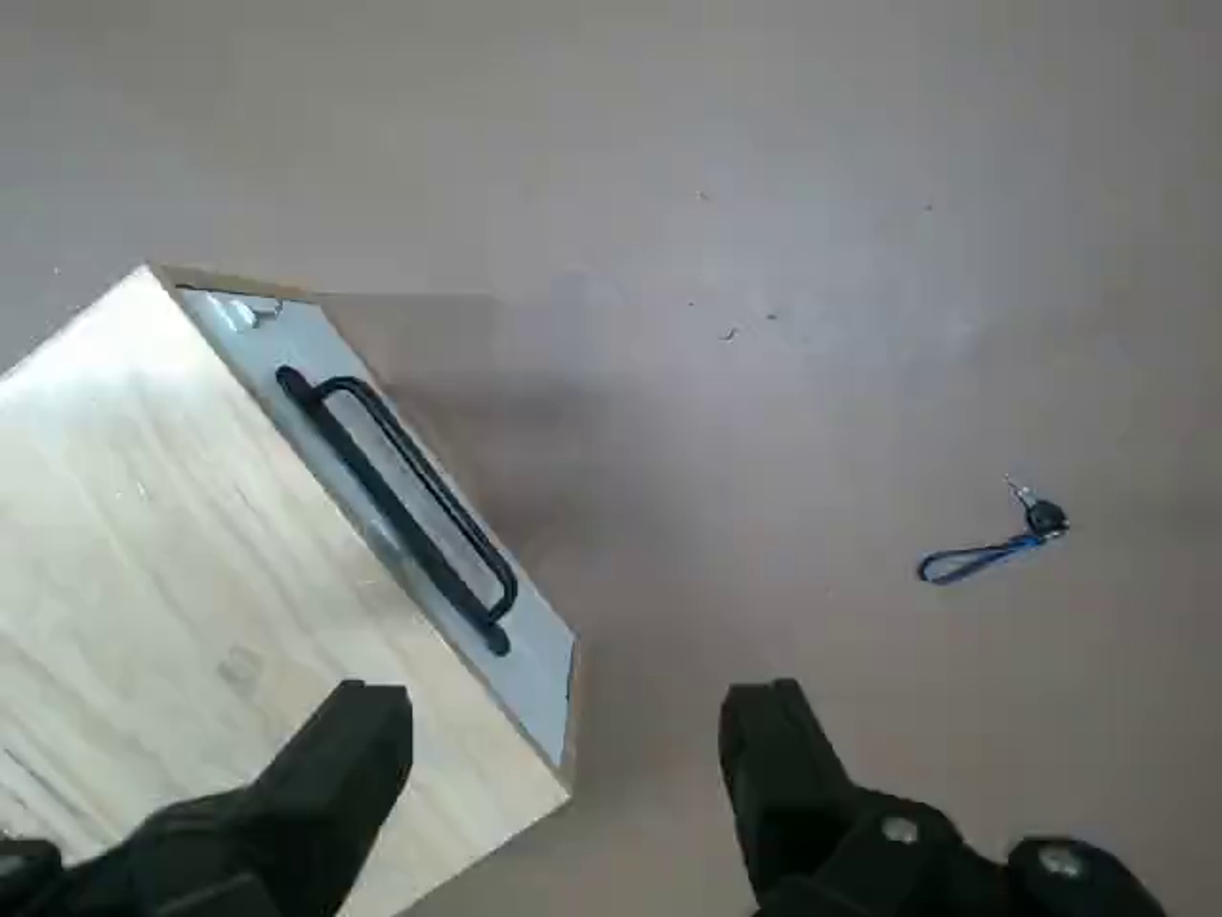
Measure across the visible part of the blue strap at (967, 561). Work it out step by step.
Actual size ≈ 10.4 cm
Edge pixels: (917, 574), (1043, 543)
Apparent size = sqrt((1043 - 917)^2 + (574 - 543)^2) = 130 px
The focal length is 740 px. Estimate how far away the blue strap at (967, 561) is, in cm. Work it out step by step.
Distance from the camera = focal length * actual size / apparent size = 740 * 10.4 / 130 = 59.2 cm
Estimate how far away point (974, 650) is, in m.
0.605
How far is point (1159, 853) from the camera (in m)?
0.635
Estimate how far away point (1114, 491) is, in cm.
58.4
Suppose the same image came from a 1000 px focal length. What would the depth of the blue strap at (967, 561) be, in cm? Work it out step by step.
Distance from the camera = focal length * actual size / apparent size = 1000 * 10.4 / 130 = 80.0 cm
